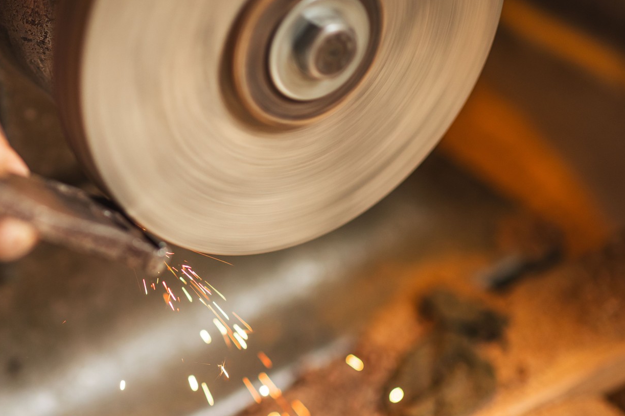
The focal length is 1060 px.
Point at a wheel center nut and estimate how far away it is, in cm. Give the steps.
Position in the image: (325, 47)
Edge pixels: (301, 70), (347, 24)
Apparent span = sqrt((347 - 301)^2 + (70 - 24)^2) = 65 px
Real span: about 2.4 cm
Depth = focal length * real span / apparent span = 1060 * 2.4 / 65 = 39.1 cm
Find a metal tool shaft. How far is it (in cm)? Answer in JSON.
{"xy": [36, 205], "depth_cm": 34.4}
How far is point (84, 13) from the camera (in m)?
0.367
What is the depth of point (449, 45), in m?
0.439
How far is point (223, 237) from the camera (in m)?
0.438
